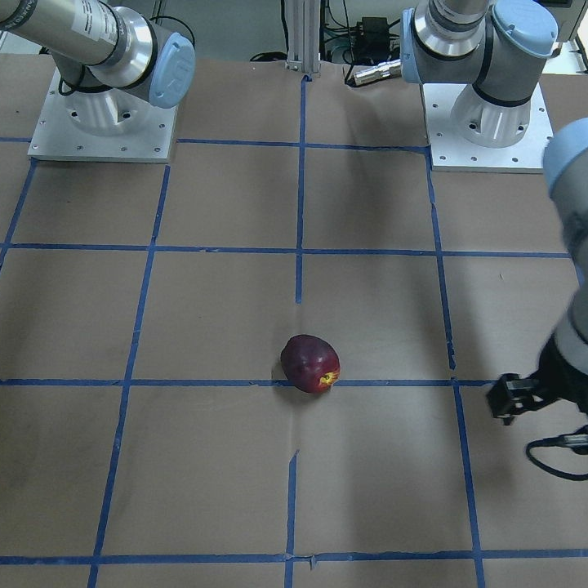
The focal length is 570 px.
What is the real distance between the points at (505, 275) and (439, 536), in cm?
43.8
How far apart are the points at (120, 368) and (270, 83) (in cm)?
65.8
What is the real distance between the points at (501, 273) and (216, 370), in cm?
49.7
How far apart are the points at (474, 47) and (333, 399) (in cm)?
60.2
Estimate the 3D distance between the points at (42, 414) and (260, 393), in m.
0.31
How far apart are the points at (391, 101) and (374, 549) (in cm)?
84.0
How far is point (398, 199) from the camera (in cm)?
103.6
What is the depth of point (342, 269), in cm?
95.2
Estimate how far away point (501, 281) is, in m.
0.96
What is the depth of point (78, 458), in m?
0.78
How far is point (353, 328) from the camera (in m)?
0.90
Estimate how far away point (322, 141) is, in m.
1.10
